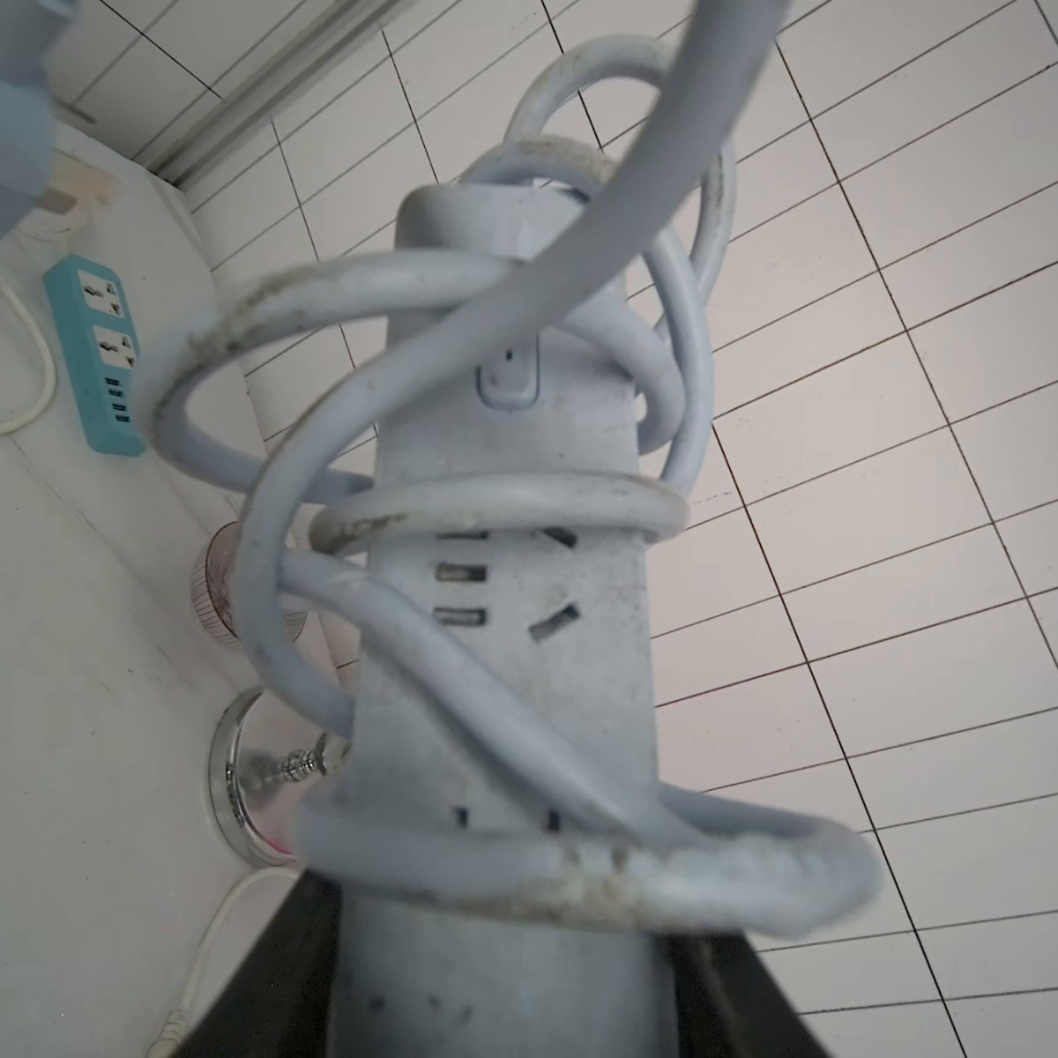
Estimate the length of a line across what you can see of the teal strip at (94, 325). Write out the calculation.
Actual span ≈ 16.4 cm
Endpoints: (75, 255), (129, 456)
Span in pixels = √((129 − 75)² + (456 − 255)²) = 208 px
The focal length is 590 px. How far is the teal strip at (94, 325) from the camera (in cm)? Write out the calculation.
Depth = focal length × actual span ÷ span in pixels = 590 × 16.4 ÷ 208 = 46.5 cm
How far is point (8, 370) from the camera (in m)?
0.443
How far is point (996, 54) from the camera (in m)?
0.445
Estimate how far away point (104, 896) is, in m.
0.382
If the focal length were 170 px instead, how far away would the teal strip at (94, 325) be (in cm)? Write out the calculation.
Depth = focal length × actual span ÷ span in pixels = 170 × 16.4 ÷ 208 = 13.4 cm
